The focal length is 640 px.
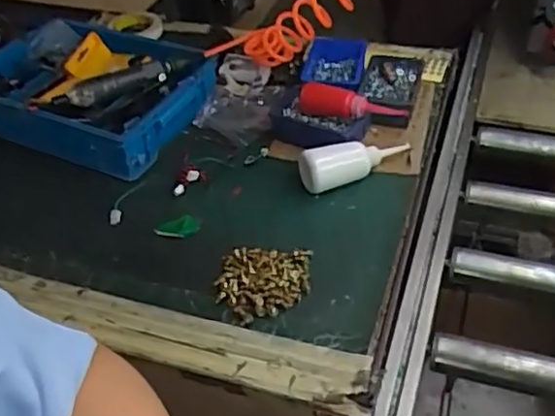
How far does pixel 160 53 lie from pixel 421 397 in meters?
0.95

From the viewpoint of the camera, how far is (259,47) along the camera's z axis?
110.0 centimetres

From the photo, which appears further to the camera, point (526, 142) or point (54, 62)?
point (54, 62)

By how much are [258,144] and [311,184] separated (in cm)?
15.9

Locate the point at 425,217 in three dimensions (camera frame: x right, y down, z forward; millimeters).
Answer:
(209, 14, 910)

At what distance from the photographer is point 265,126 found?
1.06 m

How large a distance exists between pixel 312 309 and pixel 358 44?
573mm

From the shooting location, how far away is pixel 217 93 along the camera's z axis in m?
1.17

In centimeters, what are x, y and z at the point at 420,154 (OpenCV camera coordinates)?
(22.6, -8.4, 101.3)

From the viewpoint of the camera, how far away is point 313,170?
900mm

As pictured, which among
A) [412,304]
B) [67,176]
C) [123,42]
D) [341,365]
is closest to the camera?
[341,365]

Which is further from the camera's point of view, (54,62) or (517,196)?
(54,62)

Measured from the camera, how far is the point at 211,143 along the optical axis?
1058mm

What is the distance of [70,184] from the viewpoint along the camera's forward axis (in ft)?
3.48

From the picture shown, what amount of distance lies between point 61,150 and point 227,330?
476 mm

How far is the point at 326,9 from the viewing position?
1.07 metres

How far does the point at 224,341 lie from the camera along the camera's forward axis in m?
0.76

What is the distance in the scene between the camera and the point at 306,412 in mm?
710

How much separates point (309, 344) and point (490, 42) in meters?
0.84

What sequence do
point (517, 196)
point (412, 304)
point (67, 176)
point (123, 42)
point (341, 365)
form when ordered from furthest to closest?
point (123, 42)
point (67, 176)
point (517, 196)
point (412, 304)
point (341, 365)

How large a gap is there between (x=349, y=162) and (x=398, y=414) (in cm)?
38.2

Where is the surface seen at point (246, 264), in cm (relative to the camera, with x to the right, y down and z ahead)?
(-3.9, 7.2, 83.0)
